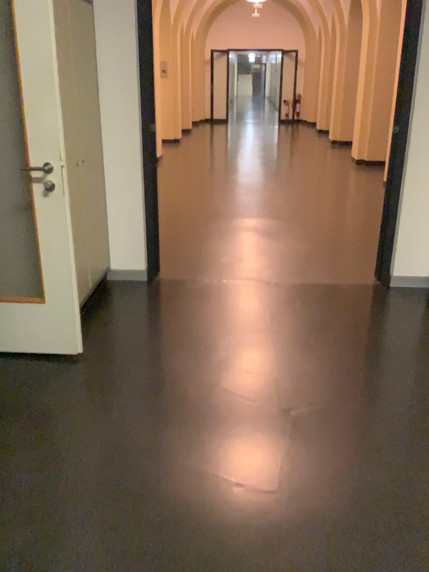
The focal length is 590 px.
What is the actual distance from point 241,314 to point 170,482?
166 centimetres

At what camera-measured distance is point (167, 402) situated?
8.87ft

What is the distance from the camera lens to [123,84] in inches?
158

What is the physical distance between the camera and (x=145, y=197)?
4.16 meters

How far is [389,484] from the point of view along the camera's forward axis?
2.16m

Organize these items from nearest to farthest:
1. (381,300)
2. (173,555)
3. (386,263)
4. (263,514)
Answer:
(173,555) < (263,514) < (381,300) < (386,263)

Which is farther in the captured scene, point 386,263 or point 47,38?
point 386,263

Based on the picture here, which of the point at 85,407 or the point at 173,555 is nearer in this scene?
the point at 173,555

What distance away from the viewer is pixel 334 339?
3358mm

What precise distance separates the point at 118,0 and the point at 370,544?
362 cm

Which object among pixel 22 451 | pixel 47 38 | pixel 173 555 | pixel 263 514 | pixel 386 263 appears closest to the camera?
pixel 173 555

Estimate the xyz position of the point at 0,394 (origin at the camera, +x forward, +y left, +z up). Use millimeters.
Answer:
(2758, 1009, -512)

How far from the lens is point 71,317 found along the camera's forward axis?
9.95ft

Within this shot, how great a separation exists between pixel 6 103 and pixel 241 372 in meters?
1.75

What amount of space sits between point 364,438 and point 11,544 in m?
1.41

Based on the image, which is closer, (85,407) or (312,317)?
(85,407)

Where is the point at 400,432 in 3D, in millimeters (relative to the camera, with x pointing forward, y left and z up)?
(2467, -788, -621)

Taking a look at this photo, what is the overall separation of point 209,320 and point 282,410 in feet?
3.59

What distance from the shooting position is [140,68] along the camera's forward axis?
3890mm

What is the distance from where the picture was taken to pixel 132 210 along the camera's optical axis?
4.18 metres

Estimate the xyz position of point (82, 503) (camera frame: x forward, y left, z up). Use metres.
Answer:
(2.05, 0.46, -0.77)

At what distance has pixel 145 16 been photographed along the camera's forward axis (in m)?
3.81

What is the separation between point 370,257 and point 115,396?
9.04 feet
